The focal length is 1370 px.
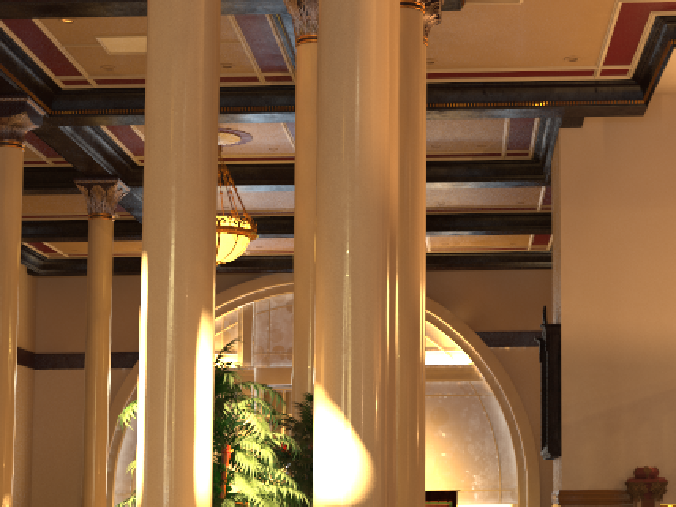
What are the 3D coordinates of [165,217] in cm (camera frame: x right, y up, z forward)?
(-80, 16, 653)

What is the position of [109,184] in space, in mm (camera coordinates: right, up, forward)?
(-3244, 971, 20187)

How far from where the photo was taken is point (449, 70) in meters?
16.1

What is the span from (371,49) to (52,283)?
77.3ft

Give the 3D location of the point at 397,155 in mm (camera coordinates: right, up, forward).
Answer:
(326, 521, 7459)

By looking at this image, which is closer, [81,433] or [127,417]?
[127,417]

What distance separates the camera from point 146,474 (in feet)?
20.8

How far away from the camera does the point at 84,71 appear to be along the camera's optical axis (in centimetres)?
1630

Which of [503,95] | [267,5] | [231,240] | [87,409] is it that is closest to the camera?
[267,5]

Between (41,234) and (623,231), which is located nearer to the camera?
(623,231)

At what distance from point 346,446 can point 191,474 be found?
728mm

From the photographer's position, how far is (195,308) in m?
6.47

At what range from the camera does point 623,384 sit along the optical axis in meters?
16.7

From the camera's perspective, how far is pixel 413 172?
1139 centimetres

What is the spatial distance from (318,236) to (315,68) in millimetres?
6130

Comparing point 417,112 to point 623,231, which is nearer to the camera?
point 417,112

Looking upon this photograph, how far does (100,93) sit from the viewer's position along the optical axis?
55.7 feet

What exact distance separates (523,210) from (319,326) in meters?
17.7

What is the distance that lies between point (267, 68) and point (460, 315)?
13106 mm

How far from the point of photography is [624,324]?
55.4 feet

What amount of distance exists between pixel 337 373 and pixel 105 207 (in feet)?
47.2

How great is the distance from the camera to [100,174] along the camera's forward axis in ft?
65.7

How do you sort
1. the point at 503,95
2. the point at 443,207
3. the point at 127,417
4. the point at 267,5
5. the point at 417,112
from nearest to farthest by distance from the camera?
the point at 127,417, the point at 417,112, the point at 267,5, the point at 503,95, the point at 443,207
